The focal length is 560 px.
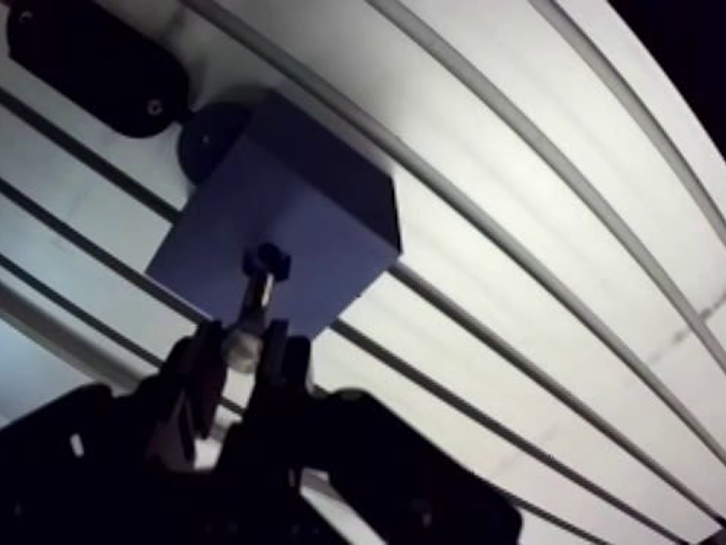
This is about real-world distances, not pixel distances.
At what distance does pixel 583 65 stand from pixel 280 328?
7.33 inches

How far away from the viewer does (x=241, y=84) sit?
0.798ft

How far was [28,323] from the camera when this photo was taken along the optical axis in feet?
1.017

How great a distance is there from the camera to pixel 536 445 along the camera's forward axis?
0.376 m

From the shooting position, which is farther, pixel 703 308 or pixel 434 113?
pixel 703 308

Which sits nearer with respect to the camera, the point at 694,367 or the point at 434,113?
the point at 434,113

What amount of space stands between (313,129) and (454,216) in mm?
86

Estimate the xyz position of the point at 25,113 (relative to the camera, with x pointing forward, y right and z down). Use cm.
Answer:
(24.8, -17.9, -8.6)

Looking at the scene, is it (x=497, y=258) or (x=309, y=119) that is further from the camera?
(x=497, y=258)

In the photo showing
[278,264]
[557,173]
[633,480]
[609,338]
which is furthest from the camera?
[633,480]

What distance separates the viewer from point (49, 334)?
31.7 centimetres

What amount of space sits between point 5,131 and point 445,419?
32.4 centimetres

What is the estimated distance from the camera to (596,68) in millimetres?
242

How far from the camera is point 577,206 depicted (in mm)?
275

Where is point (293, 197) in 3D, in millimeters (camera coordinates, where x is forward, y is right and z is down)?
(197, -25, -27)

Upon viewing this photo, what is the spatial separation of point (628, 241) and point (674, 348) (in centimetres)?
9.6

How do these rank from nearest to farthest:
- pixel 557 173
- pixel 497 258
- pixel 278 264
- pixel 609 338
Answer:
pixel 278 264 < pixel 557 173 < pixel 497 258 < pixel 609 338

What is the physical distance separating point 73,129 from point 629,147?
11.18 inches

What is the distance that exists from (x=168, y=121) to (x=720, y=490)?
1.826ft

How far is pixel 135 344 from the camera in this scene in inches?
13.12

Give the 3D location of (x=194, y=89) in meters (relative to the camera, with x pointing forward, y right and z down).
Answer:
(0.243, -0.078, -0.087)

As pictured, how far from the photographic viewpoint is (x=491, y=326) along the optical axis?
31.7 centimetres

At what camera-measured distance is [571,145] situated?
0.842 feet
